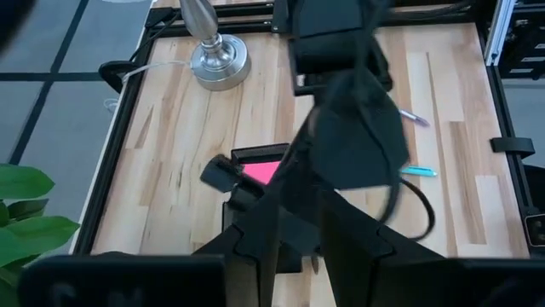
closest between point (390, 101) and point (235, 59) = Point (390, 101).
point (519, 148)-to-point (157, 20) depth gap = 22.4 cm.
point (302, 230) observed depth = 22.6 cm.
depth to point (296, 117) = 54.5 cm.
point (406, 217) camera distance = 44.9 cm.
